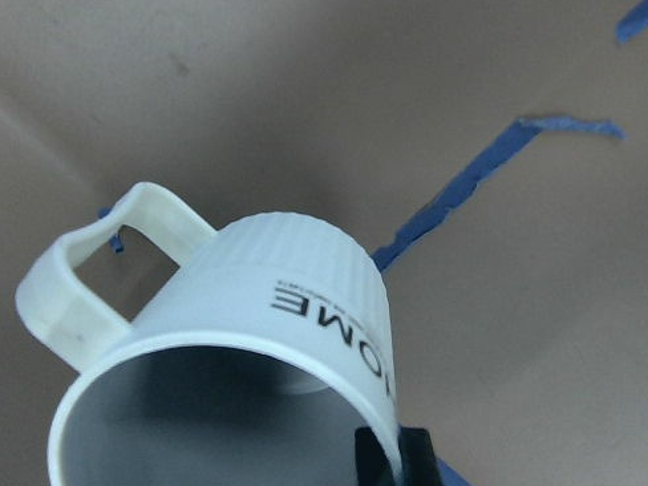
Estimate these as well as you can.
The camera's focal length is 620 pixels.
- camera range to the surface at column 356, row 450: 14 centimeters
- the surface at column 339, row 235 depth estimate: 21 centimeters
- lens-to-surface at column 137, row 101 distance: 24 centimeters
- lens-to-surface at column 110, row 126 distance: 24 centimeters
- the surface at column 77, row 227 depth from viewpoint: 26 centimeters
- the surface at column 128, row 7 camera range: 23 centimeters
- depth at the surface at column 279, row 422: 21 centimeters
